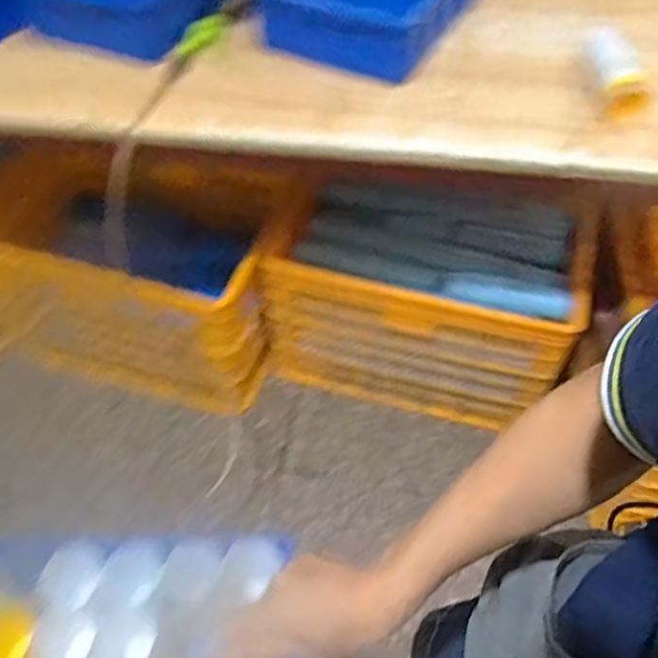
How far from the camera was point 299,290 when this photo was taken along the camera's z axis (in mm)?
1348

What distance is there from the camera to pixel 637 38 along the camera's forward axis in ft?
3.72

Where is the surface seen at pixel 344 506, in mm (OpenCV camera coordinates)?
(33, 380, 1402)

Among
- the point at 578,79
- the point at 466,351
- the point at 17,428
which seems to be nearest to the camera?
the point at 578,79

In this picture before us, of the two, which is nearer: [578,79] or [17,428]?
[578,79]

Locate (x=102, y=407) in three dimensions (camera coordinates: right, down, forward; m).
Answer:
(-0.555, 0.193, 1.615)

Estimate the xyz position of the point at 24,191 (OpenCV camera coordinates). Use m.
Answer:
(-0.733, -0.330, 1.619)

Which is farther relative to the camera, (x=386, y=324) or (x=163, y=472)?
(x=163, y=472)

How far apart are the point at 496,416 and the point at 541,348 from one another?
0.828ft

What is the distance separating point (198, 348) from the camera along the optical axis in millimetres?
1429

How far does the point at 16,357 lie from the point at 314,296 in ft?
2.48

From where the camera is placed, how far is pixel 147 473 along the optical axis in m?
1.61

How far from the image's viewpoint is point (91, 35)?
1151 millimetres

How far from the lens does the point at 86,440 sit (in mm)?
1597

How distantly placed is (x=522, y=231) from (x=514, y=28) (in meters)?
0.42

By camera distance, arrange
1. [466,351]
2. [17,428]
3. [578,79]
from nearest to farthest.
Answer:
[578,79] < [466,351] < [17,428]

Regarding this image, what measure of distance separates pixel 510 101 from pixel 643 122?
19.1cm

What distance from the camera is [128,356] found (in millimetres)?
1503

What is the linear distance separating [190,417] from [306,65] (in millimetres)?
858

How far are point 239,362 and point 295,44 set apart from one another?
26.74 inches

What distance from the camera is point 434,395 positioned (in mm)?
1494

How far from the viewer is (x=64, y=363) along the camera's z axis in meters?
1.58

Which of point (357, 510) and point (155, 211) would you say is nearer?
point (357, 510)
